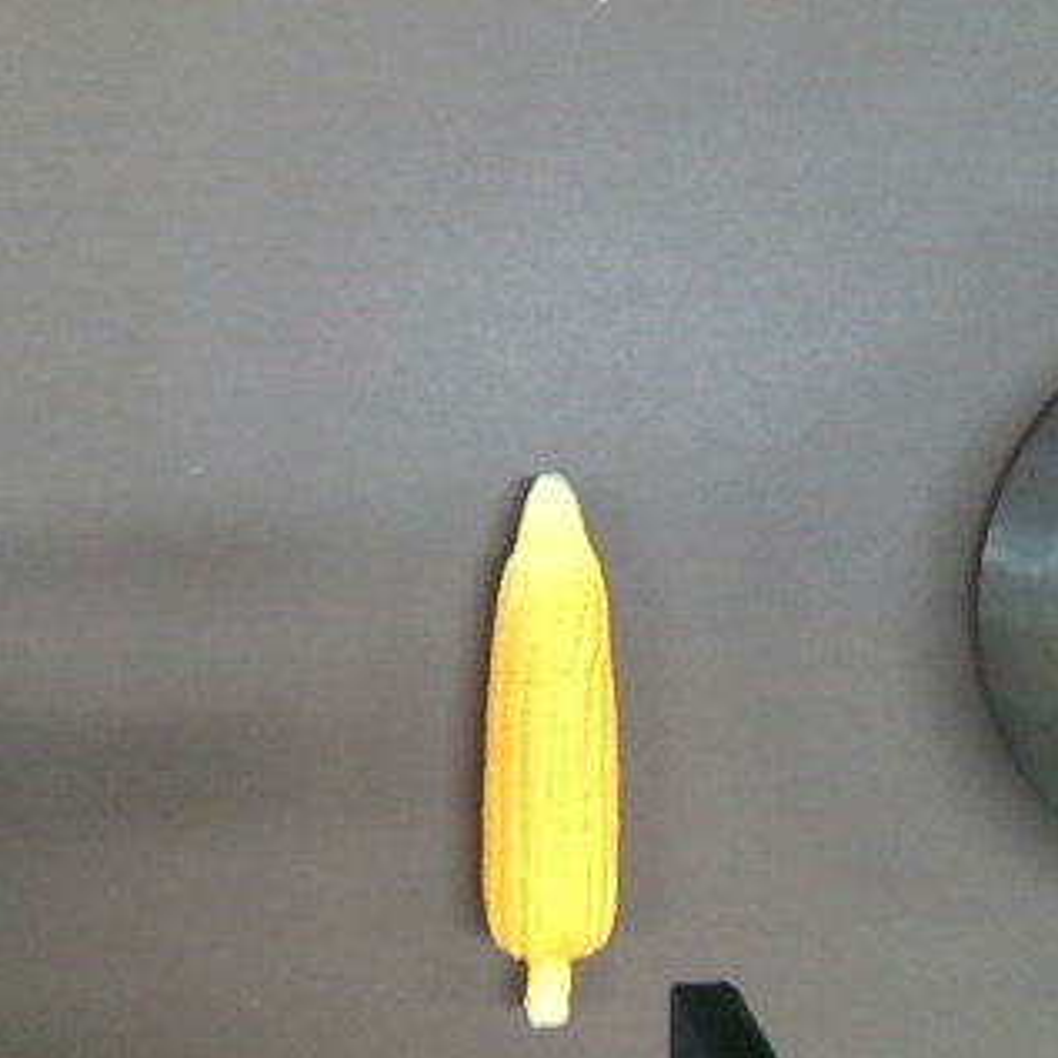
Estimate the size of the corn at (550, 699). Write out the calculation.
Actual span ≈ 21.0 cm
Opposite edges: (550, 475), (550, 1026)
Span in pixels = 1026 - 475 = 551 px
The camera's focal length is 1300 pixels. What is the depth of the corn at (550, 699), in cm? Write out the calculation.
Distance = focal length * actual span / span in pixels = 1300 * 21.0 / 551 = 49.5 cm
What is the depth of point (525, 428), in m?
0.496
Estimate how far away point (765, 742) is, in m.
0.506
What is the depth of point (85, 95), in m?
0.487
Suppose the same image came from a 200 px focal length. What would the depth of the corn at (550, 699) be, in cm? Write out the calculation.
Distance = focal length * actual span / span in pixels = 200 * 21.0 / 551 = 7.6 cm
